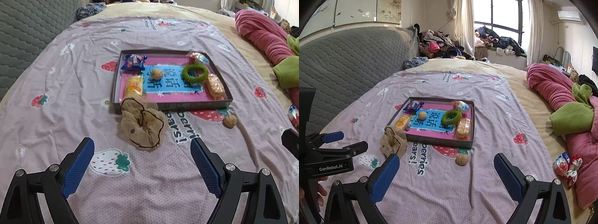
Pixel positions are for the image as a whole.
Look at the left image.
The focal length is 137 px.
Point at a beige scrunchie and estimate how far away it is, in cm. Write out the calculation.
Location: (143, 124)
Opposite edges: (121, 113), (164, 134)
Span in the image = sqrt((164 - 121)**2 + (134 - 113)**2) = 48 px
Real span ~ 9.2 cm
Distance = focal length * real span / span in the image = 137 * 9.2 / 48 = 26.3 cm
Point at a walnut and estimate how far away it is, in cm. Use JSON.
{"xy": [157, 73], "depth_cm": 36.1}
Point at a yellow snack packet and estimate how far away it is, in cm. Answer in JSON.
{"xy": [134, 86], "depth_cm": 32.3}
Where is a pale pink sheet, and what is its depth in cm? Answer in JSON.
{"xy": [61, 87], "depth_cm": 35.3}
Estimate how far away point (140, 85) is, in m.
0.331
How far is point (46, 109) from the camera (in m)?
0.291
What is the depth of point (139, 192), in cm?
19.4
